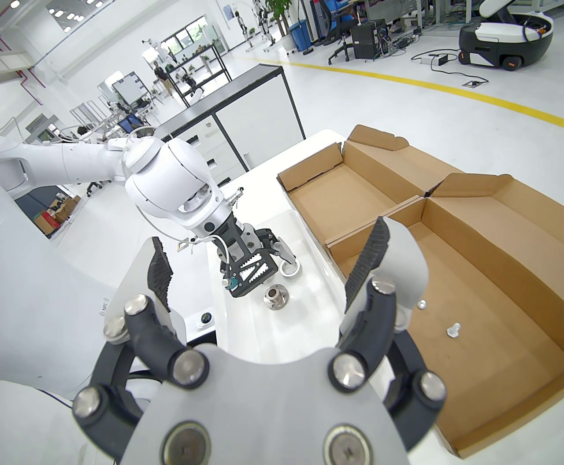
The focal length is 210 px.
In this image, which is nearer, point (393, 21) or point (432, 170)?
point (432, 170)

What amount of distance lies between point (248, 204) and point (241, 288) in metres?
0.484

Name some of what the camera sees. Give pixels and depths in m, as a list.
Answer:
- white panel (66, 282): 0.369 m
- distant display board (127, 87): 4.303 m
- table (315, 142): 0.807 m

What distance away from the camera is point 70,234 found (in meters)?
3.118

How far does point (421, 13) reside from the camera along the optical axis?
2702mm

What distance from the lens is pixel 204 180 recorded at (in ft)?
0.979

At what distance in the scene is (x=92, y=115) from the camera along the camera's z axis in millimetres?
4870

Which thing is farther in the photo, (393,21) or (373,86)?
(393,21)

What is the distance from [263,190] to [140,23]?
629.3 cm

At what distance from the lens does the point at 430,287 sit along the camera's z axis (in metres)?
0.351

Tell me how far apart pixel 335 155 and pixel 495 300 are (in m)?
0.504

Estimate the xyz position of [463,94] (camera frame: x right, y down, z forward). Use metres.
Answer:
(1.625, -1.103, 1.650)

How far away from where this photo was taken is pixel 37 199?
3210 mm

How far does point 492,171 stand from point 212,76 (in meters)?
3.372

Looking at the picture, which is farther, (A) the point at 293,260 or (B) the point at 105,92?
(B) the point at 105,92

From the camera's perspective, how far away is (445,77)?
1.902m

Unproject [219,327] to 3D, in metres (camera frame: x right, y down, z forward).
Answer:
(-0.117, 0.228, 0.471)

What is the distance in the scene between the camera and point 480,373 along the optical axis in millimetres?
258
